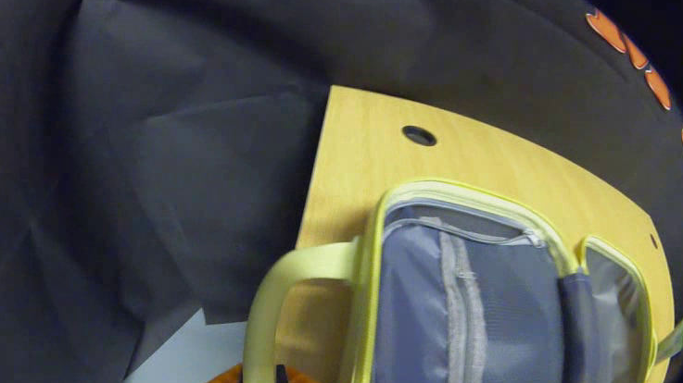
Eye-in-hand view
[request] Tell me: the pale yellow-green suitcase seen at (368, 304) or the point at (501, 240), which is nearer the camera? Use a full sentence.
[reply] Between the pale yellow-green suitcase seen at (368, 304) and the point at (501, 240), the one closer to the camera is the pale yellow-green suitcase seen at (368, 304).
